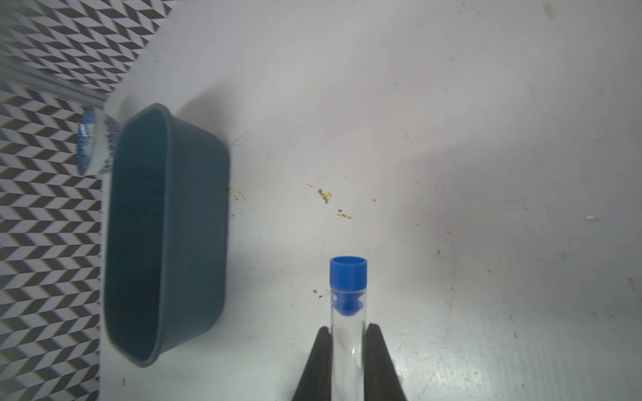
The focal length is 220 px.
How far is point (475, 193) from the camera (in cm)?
13.6
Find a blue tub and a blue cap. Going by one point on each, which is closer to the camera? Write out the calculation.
Blue tub: at (168, 206), depth ≈ 20.5 cm
Blue cap: at (348, 268), depth ≈ 8.5 cm
Depths: 8.5 < 20.5
Answer: blue cap
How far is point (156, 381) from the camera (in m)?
0.33
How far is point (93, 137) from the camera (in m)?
0.40
